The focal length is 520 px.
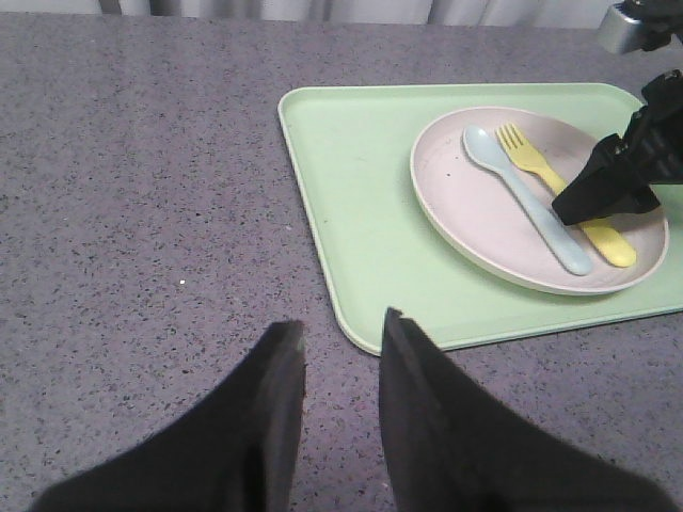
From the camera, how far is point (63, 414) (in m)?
0.268

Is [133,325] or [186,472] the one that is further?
[133,325]

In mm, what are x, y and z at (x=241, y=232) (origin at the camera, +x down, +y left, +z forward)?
(0, 70, 365)

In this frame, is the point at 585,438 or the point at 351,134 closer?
the point at 585,438

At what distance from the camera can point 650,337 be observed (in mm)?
362

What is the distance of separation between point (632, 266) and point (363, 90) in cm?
26.7

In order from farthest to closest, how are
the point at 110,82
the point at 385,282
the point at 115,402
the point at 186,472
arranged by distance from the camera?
the point at 110,82 > the point at 385,282 > the point at 115,402 > the point at 186,472

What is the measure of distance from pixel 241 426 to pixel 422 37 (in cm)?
58.5

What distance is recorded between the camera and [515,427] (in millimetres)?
74

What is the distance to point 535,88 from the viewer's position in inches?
21.25

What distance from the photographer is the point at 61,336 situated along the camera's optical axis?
0.969 feet

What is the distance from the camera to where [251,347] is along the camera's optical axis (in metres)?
0.310

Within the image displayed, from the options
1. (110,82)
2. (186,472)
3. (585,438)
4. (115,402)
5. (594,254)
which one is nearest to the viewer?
(186,472)

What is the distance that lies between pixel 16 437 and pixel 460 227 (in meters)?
0.302

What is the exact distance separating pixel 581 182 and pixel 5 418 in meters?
0.375

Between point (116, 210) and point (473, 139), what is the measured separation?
0.291 meters

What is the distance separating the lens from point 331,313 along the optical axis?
1.093 feet

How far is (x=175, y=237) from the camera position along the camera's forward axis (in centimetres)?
35.3

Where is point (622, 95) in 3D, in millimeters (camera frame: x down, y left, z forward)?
(-144, -296, 556)

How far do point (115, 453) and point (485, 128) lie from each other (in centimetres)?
37.6

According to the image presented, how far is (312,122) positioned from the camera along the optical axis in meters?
0.456

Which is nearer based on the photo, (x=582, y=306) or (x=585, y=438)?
(x=585, y=438)

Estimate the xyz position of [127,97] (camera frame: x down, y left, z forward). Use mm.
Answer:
(-113, 179, 440)
